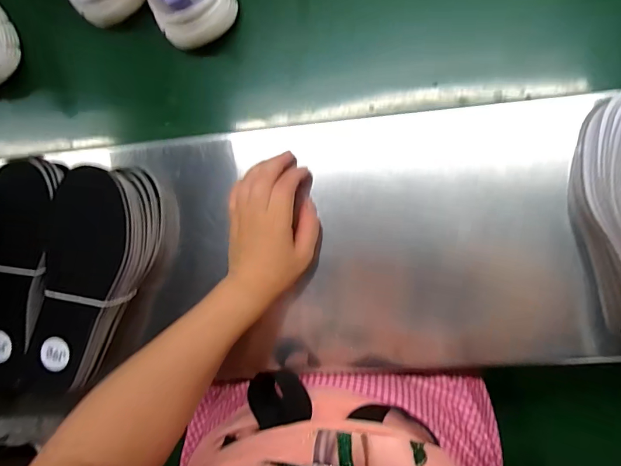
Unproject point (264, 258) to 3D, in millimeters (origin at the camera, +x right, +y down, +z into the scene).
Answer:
(-39, 21, 346)

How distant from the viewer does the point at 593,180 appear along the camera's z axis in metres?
0.34

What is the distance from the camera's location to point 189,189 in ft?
1.33

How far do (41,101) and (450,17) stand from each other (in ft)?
1.56

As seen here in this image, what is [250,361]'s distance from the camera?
19.11 inches

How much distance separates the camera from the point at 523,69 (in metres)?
0.47

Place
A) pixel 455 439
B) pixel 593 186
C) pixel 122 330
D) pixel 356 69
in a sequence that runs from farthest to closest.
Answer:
pixel 356 69
pixel 122 330
pixel 455 439
pixel 593 186

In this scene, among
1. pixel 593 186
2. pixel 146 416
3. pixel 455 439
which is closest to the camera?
pixel 146 416

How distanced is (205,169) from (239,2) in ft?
0.57

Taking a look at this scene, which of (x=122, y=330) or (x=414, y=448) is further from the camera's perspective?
(x=122, y=330)

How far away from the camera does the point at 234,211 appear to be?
36.9 cm

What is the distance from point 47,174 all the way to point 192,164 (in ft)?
0.40

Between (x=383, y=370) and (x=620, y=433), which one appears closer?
(x=383, y=370)

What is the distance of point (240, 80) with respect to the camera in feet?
1.53

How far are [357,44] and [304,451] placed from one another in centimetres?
40.7

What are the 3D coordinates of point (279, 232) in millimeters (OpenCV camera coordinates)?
(-27, 0, 348)

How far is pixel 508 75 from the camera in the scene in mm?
475

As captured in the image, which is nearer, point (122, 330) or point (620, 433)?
point (122, 330)

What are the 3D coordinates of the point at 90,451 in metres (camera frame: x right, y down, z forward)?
(-0.137, 0.136, 0.261)

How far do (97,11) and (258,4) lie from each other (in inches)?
6.15

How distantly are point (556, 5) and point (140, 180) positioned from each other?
0.47 meters

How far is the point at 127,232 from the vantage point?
36.3 centimetres

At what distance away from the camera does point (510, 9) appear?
1.465 ft
